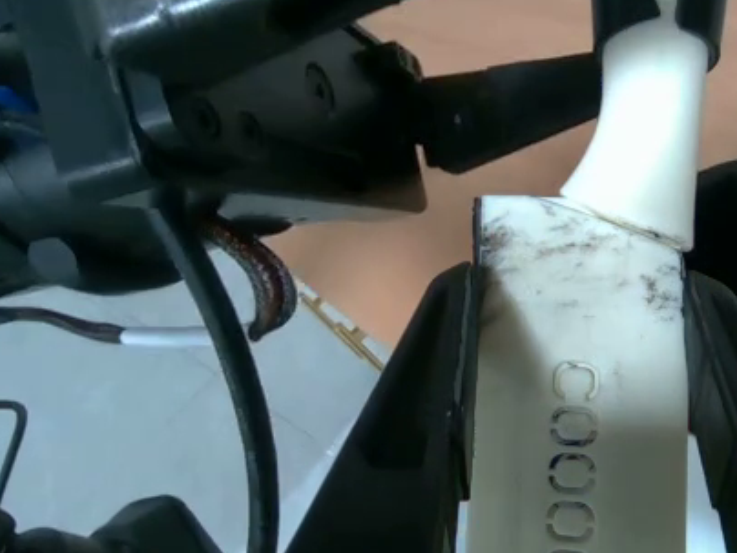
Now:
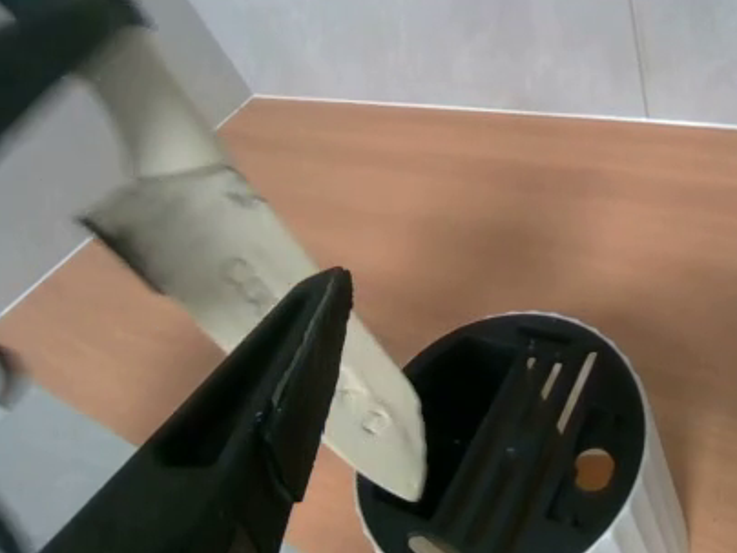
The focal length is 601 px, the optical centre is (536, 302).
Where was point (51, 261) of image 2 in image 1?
hidden
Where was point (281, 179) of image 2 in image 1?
[442, 21]
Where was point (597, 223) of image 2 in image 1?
out of view
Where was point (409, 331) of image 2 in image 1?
hidden
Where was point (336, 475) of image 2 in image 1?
hidden
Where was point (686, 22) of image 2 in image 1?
out of view
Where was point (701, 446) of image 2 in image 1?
out of view
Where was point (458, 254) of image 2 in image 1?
hidden
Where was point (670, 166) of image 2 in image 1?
out of view
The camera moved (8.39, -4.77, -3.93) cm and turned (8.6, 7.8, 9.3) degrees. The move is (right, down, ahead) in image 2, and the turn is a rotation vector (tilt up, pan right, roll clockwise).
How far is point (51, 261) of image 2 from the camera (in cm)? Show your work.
In image 1: hidden, so can't triangulate
Depth by eye ≈ 86.0 cm
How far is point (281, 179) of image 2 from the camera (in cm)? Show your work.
In image 1: (442, 21)
Lens distortion: small
Corrected for the turn = (442, 21) rotated by (-8.6, -7.8, -9.3) degrees = (327, 141)
Shift in x = 327 - 281 = 46 px
Pixels from centre = 327 - 536 = -209 px
Depth = (focal length × move right - pixels from centre × move ahead) / shift = (601 × 8.39 - (-209) × (-3.93)) / 46 = (5042.39 - 821.37) / 46 = 4221.02 / 46 = 91.8 cm
